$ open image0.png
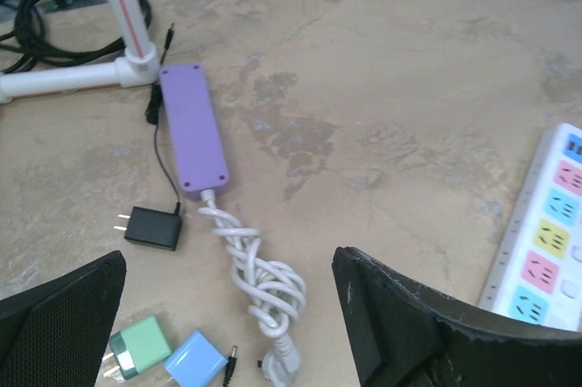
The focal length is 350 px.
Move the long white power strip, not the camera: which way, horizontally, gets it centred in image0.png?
Left
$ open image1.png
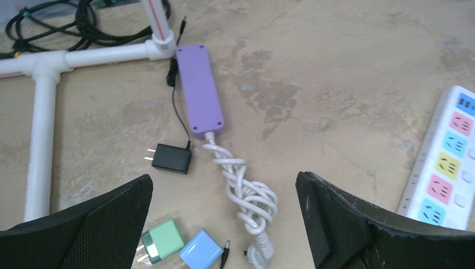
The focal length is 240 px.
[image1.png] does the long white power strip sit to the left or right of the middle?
Right
